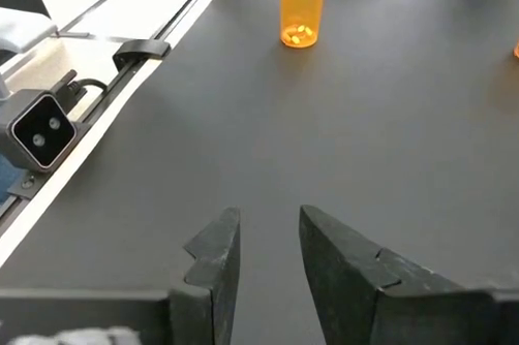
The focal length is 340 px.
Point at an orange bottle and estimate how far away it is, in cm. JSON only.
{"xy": [308, 10], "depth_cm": 31.5}
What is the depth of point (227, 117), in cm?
28.2
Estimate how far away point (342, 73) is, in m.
0.31
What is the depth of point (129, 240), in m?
0.21
